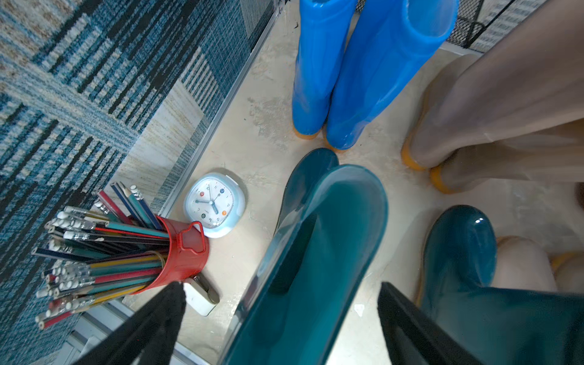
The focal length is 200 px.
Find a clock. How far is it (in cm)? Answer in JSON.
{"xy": [216, 199], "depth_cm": 36.2}
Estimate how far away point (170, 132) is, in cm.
37.4
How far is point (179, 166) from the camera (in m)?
0.423
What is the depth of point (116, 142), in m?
0.290
